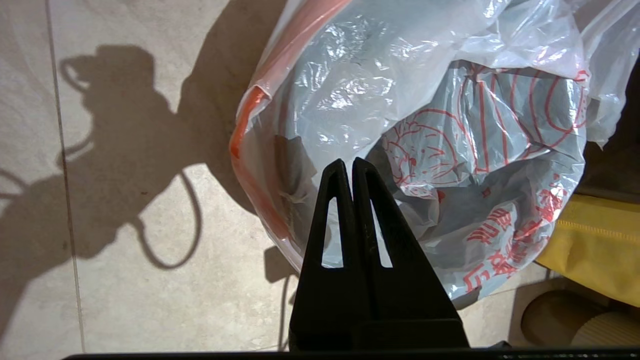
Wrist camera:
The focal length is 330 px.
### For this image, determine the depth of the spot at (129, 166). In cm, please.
Approximately 38.3 cm

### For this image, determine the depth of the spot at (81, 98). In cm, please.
Approximately 35.2 cm

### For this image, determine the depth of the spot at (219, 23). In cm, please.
Approximately 39.1 cm

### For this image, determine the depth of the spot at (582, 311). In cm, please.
Approximately 64.0 cm

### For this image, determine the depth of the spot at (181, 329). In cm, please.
Approximately 44.4 cm

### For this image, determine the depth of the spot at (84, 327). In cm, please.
Approximately 39.6 cm

